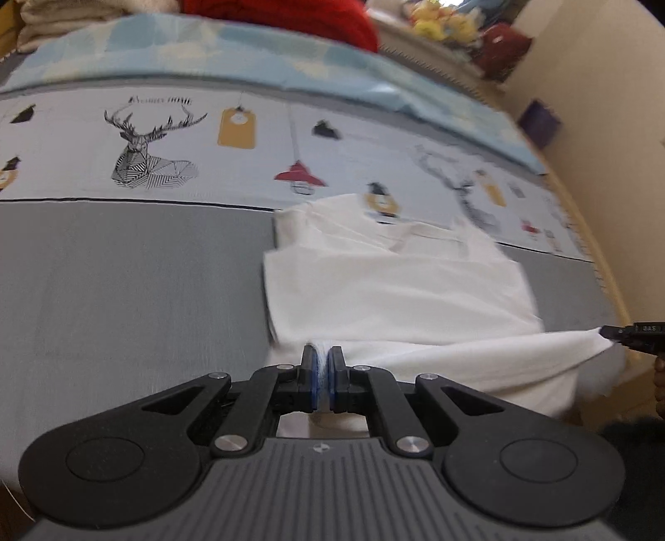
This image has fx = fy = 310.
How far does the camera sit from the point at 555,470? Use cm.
around 4.1 cm
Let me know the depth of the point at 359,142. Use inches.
around 21.7 in
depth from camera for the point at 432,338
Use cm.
around 34.1 cm
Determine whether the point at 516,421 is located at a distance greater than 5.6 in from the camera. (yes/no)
no
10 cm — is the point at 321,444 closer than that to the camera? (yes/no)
yes
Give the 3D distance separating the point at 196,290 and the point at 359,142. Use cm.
around 42.2 cm
